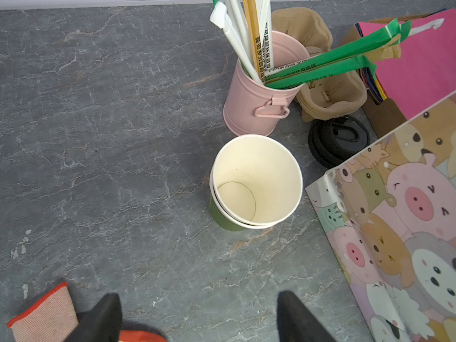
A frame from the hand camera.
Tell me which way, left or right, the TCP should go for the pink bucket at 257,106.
Looks like right.
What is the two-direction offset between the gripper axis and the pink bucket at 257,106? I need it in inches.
It's 3.3in to the right and 0.9in up in the gripper's frame.
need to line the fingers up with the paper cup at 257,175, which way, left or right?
Right, judging by the image.
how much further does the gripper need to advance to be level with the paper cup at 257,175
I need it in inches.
8.0in or so.
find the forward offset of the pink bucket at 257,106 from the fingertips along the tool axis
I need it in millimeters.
About 254mm, forward only.
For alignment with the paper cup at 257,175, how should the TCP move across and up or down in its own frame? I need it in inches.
To line the gripper up with the paper cup at 257,175 in its own frame, it should move 3.2in to the right and 1.9in down.
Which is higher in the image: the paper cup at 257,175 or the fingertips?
In the image, the paper cup at 257,175 appears higher than the fingertips.
